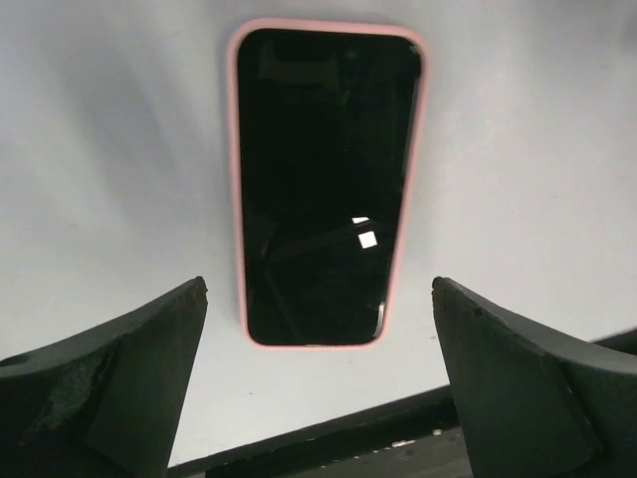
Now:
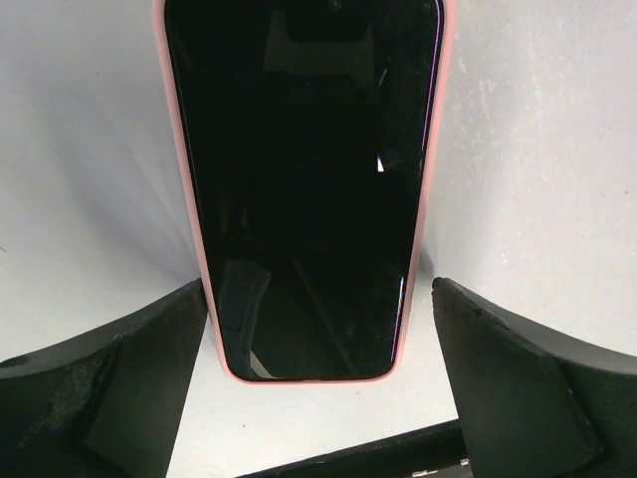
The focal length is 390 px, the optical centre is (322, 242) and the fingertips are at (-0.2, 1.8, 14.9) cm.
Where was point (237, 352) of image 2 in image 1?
[255, 313]
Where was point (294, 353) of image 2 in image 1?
[300, 317]
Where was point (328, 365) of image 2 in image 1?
[328, 331]
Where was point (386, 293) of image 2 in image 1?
[375, 269]
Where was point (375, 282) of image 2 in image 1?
[365, 259]
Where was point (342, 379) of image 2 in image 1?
[340, 345]
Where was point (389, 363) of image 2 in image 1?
[377, 329]
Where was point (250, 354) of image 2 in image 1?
[266, 315]
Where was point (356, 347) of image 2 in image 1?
[352, 314]
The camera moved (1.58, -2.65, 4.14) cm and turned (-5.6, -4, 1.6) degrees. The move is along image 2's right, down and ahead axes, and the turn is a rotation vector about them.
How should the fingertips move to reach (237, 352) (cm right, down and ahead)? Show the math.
In image 1: (255, 313)
Lens distortion: small
Corrected for the turn = (255, 313) rotated by (5.6, 4, -1.6) degrees = (285, 275)
Disparity in y = 275 - 352 = -77 px
Pixels from centre = 275 - 242 = 33 px
Depth = (focal length * move down - pixels from centre * move ahead) / disparity = (390 * (-2.65) - 33 * 4.14) / (-77) = (-1033.5 - 136.62) / (-77) = -1170.12 / (-77) = 15.2 cm
Right of the camera = (x - centre x) * depth / focal length = (237 - 322) * 15.2 / 390 = -3.3 cm
Down from the camera = (y - centre y) * depth / focal length = (352 - 242) * 15.2 / 390 = 4.3 cm
Offset = (right, down, depth) - fingertips = (-3.3, 4.3, 15.2) - (-0.2, 1.8, 14.9) = (-3.1, 2.5, 0.3) cm
Between the fingers? maybe
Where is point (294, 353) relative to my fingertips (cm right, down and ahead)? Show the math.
In image 1: (300, 317)
Lens distortion: small
Corrected for the turn = (300, 317) rotated by (5.6, 4, -1.6) degrees = (329, 278)
Disparity in y = 278 - 353 = -75 px
Pixels from centre = 278 - 242 = 36 px
Depth = (focal length * move down - pixels from centre * move ahead) / disparity = (390 * (-2.65) - 36 * 4.14) / (-75) = (-1033.5 - 149.04) / (-75) = -1182.54 / (-75) = 15.8 cm
Right of the camera = (x - centre x) * depth / focal length = (294 - 322) * 15.8 / 390 = -1.1 cm
Down from the camera = (y - centre y) * depth / focal length = (353 - 242) * 15.8 / 390 = 4.5 cm
Offset = (right, down, depth) - fingertips = (-1.1, 4.5, 15.8) - (-0.2, 1.8, 14.9) = (-0.9, 2.7, 0.9) cm
Between the fingers? no
